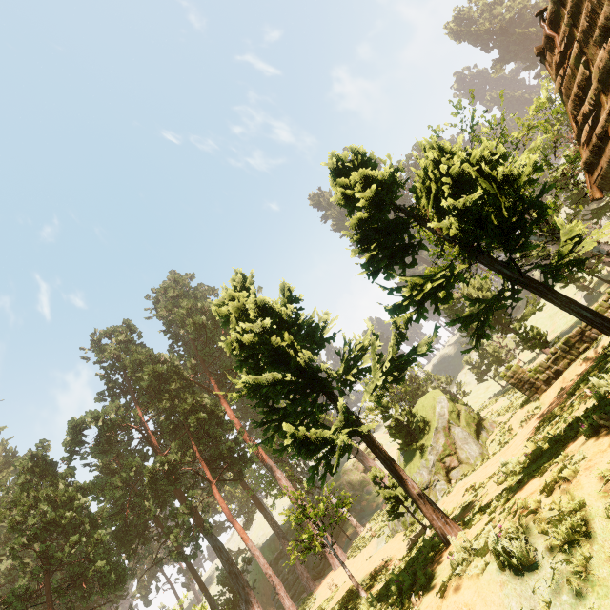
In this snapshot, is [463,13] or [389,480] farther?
[463,13]

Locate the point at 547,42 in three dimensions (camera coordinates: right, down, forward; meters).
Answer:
(8.52, -9.23, 10.72)

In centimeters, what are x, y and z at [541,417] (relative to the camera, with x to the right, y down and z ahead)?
(1089, 519, 1402)

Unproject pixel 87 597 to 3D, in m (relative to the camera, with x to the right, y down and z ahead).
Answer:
(-15.48, 20.76, 21.67)

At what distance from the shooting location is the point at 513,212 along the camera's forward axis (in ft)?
19.0

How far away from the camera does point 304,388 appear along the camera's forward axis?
938 centimetres

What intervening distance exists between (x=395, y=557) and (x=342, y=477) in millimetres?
40434

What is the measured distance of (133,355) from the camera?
108 feet

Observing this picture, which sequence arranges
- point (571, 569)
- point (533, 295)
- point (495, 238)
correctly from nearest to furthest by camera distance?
point (571, 569) < point (495, 238) < point (533, 295)

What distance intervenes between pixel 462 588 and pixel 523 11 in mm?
100315

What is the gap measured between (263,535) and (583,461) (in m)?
78.8

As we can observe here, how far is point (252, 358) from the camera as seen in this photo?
34.0ft

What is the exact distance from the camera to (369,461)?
41.0 metres

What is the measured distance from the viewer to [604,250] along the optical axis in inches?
412

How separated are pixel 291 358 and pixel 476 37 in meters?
97.3

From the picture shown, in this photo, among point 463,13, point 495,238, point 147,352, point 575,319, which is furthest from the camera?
point 463,13

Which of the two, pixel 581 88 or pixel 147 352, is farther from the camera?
pixel 147 352

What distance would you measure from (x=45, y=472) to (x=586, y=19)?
39.2 m

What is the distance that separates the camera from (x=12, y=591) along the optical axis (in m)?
19.1

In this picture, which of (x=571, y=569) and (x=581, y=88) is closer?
(x=571, y=569)

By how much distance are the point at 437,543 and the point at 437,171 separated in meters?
9.85

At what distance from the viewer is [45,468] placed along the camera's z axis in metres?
25.0

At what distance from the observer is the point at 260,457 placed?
31.1 m
